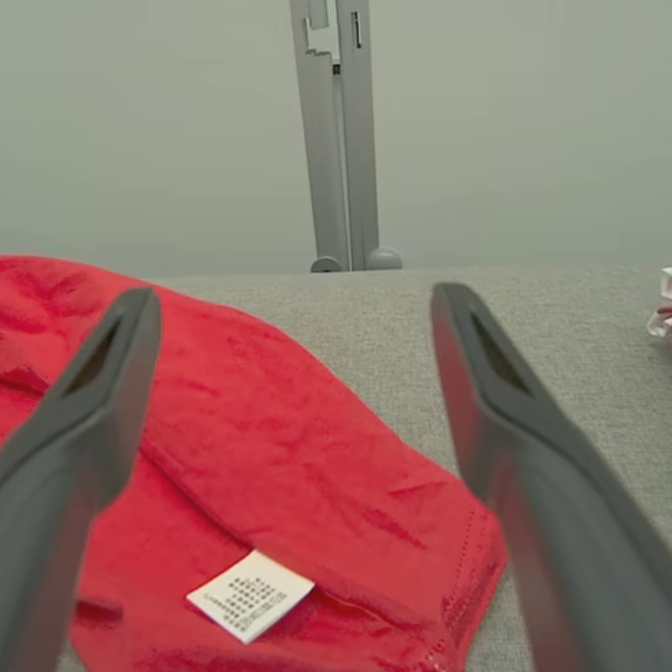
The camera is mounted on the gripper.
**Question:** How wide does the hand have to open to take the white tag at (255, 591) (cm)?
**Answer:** 2.8

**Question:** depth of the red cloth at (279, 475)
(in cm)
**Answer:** 24.7

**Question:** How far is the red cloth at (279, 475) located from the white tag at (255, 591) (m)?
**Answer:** 0.042

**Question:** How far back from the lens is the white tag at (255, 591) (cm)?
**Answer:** 21.6

